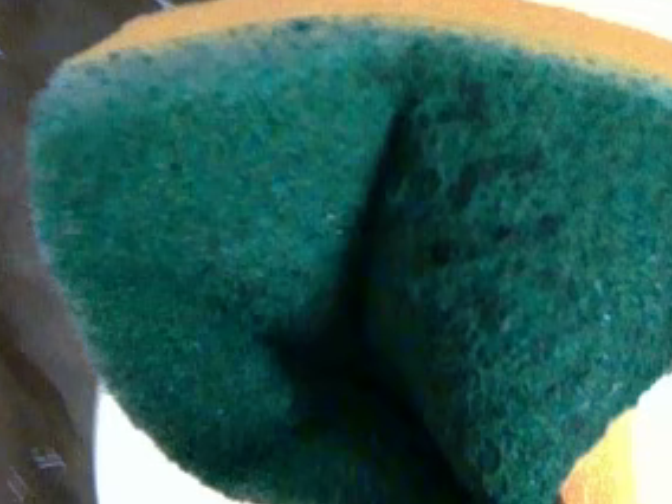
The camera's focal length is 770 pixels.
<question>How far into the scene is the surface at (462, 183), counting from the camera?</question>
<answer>7.1 cm</answer>
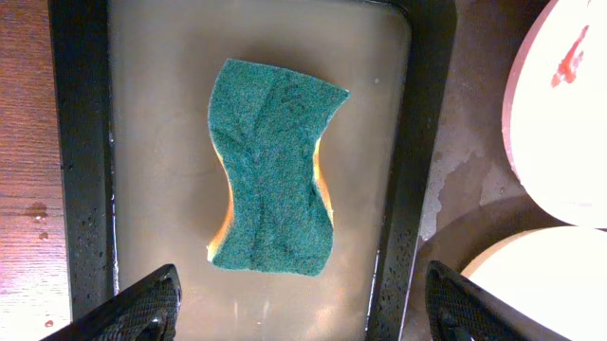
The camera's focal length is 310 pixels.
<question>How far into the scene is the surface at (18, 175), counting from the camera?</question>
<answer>18.3 cm</answer>
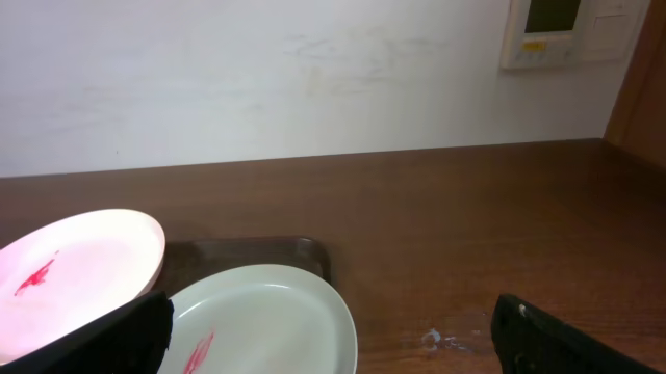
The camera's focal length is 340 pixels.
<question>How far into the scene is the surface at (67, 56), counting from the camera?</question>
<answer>53.0 cm</answer>
